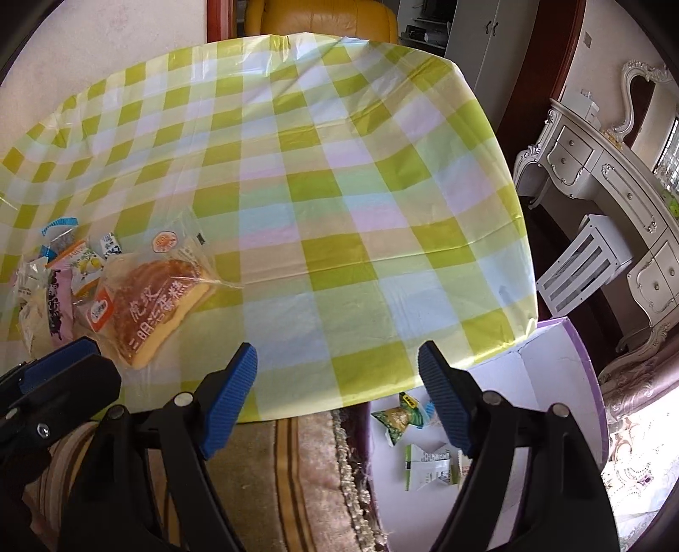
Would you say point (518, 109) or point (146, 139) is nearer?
point (146, 139)

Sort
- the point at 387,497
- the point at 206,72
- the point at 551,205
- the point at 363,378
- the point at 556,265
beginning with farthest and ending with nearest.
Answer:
the point at 551,205 > the point at 556,265 > the point at 206,72 > the point at 387,497 > the point at 363,378

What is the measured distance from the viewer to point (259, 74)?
0.395 m

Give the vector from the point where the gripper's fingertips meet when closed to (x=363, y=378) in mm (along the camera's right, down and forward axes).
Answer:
(16, 32, 43)

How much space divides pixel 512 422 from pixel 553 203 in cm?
189.7

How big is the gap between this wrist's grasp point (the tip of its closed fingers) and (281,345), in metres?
0.066

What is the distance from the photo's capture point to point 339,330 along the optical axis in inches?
7.50

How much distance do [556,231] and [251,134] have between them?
5.950 feet

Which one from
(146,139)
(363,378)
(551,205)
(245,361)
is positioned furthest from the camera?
(551,205)

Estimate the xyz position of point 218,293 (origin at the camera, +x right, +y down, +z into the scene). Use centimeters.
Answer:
(-9.8, 1.1, 19.8)

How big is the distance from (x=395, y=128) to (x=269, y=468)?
1.239 feet

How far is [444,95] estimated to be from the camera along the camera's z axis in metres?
0.247

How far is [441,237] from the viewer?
0.835 feet

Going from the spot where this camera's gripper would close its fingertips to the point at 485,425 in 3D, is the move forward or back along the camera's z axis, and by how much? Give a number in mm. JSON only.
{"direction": "back", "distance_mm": 69}

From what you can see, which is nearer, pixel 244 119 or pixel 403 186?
pixel 403 186

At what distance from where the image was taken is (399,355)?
0.184 metres

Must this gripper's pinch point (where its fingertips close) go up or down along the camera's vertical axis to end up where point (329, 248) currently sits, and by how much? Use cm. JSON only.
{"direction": "up", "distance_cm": 6.4}

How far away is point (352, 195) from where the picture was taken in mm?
278

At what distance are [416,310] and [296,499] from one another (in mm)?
165

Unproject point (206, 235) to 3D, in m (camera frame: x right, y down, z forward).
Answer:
(-0.129, -0.043, 0.230)

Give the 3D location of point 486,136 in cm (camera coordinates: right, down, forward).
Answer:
(16.4, -15.8, 22.3)

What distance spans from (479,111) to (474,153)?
58mm

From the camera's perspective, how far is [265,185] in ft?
0.910

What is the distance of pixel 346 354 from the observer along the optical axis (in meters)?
0.181

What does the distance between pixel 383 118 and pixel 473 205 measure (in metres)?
0.177

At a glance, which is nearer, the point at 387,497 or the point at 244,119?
the point at 387,497

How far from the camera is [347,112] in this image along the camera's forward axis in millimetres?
347
